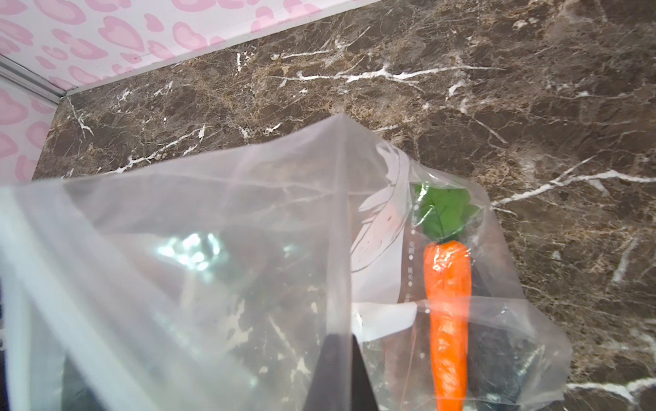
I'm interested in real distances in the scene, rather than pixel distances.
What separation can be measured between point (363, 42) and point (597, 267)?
1.206 feet

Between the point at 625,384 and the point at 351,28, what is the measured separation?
47.4cm

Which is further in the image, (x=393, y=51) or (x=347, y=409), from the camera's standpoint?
(x=393, y=51)

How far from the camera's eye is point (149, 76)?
563 millimetres

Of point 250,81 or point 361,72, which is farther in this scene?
point 250,81

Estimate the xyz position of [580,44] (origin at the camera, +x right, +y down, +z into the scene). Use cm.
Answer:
(28.3, -16.9, 30.1)

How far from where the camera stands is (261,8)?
18.77 inches

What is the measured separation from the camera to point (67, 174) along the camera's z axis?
1.867 ft

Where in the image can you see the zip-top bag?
(196,284)

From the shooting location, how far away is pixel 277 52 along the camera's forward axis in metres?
0.460

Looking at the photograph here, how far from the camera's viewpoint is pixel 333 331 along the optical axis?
0.986 ft

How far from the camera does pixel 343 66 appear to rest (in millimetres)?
406

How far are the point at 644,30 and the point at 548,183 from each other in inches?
7.47

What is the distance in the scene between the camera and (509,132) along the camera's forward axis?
0.306 m

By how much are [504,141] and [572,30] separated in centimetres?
14.8

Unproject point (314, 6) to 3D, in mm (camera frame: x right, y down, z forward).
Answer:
(-22, -308, 458)

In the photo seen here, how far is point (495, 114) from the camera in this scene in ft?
1.037

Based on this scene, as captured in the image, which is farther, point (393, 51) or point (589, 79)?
point (393, 51)
